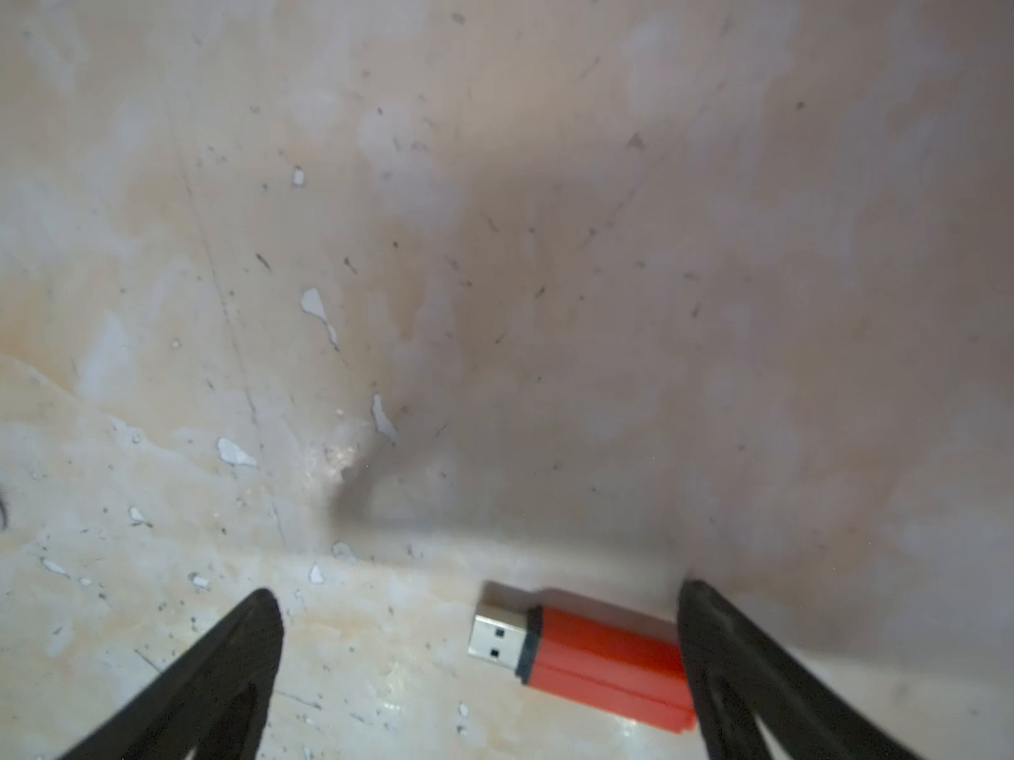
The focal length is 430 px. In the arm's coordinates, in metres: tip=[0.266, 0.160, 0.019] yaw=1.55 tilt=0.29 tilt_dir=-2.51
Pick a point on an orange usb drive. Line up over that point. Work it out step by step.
Orange usb drive: at (584, 660)
Spot straight below the gripper: (490, 571)
Error right in the picture ≈ 0.023 m
Error up in the picture ≈ -0.016 m
Picture right, in the arm's axes = (cos(yaw), sin(yaw)) = (cos(1.55), sin(1.55)) = (0.021, 1.000)
Picture up, in the arm's axes = (-sin(yaw), cos(yaw)) = (-1.000, 0.021)
Move = error right · picture right + error up · picture up = 0.023 · (0.021, 1.000) + (-0.016) · (-1.000, 0.021) = (0.016, 0.023) m
New position = tip + move = (0.266, 0.160) + (0.016, 0.023) = (0.282, 0.183) m
Distance to move = √(0.016² + 0.023²) = 0.028 m
Lined up before moving (within 0.02 m)? 0.028 ≥ 0.02, so no
